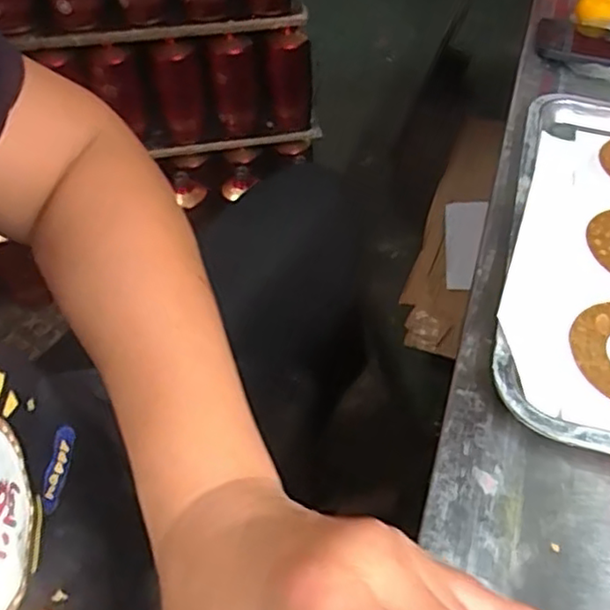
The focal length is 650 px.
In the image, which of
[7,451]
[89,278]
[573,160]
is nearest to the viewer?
[7,451]

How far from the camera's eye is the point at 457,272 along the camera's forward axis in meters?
1.21

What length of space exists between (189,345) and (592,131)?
1.362 feet

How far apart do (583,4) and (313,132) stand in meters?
0.64

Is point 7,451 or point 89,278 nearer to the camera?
point 7,451

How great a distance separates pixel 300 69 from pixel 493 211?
801mm

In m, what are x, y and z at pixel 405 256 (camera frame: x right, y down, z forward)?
(0.226, -0.112, 1.417)

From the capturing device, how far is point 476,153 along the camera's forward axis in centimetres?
149.8

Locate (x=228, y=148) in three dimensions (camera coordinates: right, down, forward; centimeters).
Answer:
(-14.0, -30.4, 124.1)

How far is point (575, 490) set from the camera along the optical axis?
32.4 centimetres

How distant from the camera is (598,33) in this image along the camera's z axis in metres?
0.67

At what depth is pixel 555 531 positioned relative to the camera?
0.31 meters

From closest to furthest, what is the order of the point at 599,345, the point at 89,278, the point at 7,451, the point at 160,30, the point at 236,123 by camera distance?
1. the point at 7,451
2. the point at 89,278
3. the point at 599,345
4. the point at 160,30
5. the point at 236,123

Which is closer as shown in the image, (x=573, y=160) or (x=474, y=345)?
(x=474, y=345)

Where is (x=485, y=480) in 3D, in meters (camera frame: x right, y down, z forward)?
(0.090, 0.084, 0.322)

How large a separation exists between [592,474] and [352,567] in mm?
189

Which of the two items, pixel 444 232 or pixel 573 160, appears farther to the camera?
pixel 444 232

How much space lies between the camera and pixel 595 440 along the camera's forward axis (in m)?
0.32

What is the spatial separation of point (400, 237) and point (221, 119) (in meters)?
0.49

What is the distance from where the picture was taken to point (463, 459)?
0.33 meters

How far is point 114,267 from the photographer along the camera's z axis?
30.9cm

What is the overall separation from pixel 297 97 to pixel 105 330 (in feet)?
3.19

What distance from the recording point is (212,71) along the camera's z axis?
3.725ft
